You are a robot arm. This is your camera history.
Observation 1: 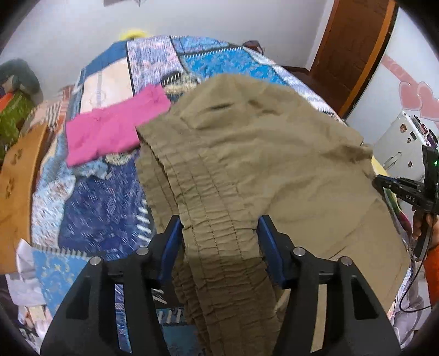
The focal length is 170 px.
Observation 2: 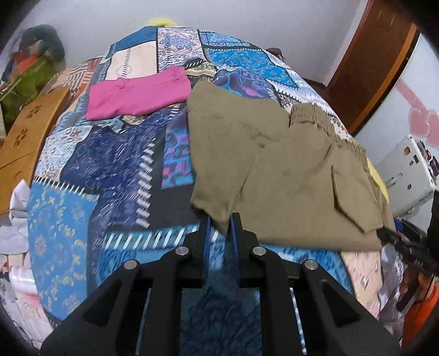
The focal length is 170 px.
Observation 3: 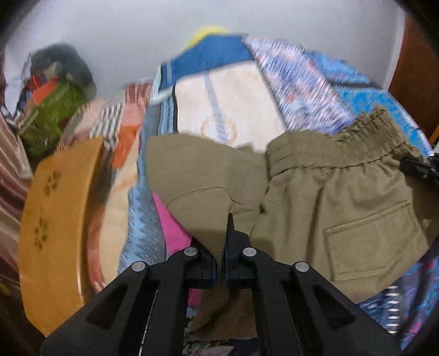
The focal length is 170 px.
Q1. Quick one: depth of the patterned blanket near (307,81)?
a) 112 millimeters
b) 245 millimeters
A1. b) 245 millimeters

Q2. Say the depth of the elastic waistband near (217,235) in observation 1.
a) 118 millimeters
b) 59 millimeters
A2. a) 118 millimeters

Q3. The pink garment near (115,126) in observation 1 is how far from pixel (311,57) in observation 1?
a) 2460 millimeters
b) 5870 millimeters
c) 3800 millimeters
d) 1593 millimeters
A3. a) 2460 millimeters

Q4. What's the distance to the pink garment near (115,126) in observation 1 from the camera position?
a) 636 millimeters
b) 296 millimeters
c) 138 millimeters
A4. b) 296 millimeters

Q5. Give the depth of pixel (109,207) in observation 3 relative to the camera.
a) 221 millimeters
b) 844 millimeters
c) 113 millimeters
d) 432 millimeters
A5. a) 221 millimeters

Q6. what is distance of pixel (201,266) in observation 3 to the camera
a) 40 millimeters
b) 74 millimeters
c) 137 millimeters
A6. b) 74 millimeters

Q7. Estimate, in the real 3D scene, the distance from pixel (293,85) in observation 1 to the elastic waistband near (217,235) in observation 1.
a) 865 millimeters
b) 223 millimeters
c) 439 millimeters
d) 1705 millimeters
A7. c) 439 millimeters

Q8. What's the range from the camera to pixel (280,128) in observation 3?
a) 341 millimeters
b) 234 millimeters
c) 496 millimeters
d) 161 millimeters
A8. b) 234 millimeters

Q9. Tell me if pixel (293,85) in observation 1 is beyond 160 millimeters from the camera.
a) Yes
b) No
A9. a) Yes

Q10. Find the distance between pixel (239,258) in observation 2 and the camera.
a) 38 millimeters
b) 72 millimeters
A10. b) 72 millimeters

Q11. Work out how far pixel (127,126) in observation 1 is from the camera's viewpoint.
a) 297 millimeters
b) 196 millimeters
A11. a) 297 millimeters

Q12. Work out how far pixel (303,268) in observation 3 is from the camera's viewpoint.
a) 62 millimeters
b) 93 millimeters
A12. a) 62 millimeters

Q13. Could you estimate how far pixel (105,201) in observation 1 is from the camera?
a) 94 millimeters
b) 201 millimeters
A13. b) 201 millimeters

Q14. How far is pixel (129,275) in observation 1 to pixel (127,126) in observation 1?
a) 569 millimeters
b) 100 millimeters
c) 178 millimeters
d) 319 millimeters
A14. d) 319 millimeters

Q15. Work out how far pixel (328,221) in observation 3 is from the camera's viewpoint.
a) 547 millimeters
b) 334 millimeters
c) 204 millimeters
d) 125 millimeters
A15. d) 125 millimeters

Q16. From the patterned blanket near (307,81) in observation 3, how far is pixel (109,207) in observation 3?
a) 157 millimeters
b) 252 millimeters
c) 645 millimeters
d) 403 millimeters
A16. d) 403 millimeters

